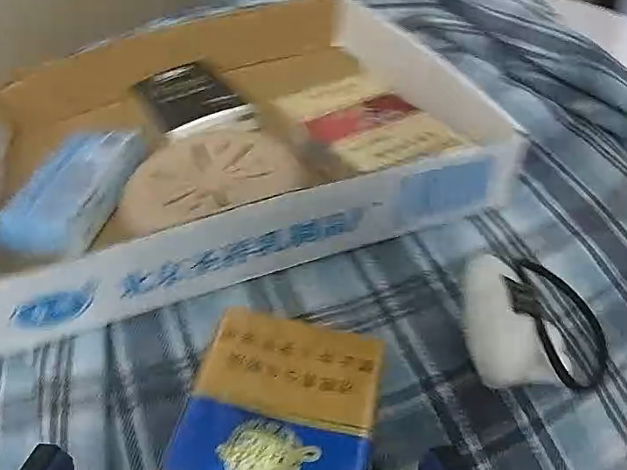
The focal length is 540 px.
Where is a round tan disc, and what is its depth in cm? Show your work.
Location: (205, 173)
Edge pixels: (121, 198), (289, 150)
Size in pixels = sqrt((289 - 121)**2 + (198 - 150)**2) = 175 px
True size ~ 7.8 cm
Depth = focal length * true size / size in pixels = 540 * 7.8 / 175 = 24.1 cm
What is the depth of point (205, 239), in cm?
18.6
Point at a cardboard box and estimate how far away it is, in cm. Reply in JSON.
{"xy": [273, 51], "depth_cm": 32.1}
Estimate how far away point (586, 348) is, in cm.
17.5
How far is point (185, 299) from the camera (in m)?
0.213
